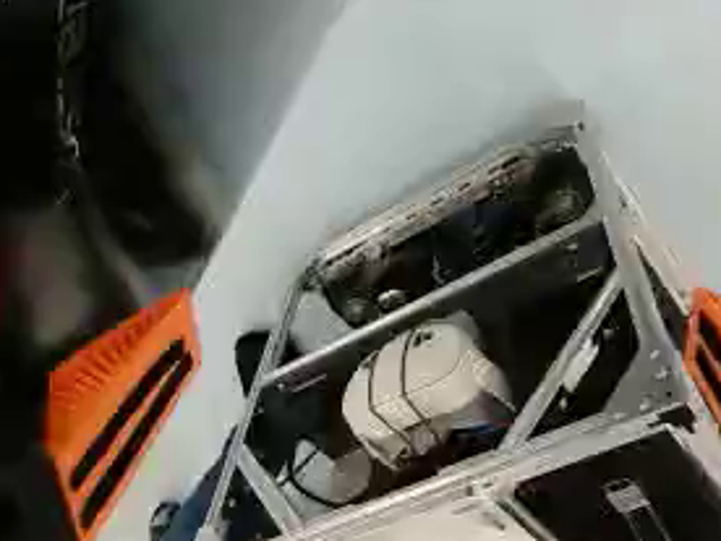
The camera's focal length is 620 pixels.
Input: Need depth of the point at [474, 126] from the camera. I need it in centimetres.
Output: 90.0 cm
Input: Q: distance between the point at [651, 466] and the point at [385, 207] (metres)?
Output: 0.590 m
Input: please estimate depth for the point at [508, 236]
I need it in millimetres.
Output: 899 mm
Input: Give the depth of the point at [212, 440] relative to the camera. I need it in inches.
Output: 59.2 in
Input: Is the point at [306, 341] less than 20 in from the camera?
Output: no
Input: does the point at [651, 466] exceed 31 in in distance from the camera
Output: no
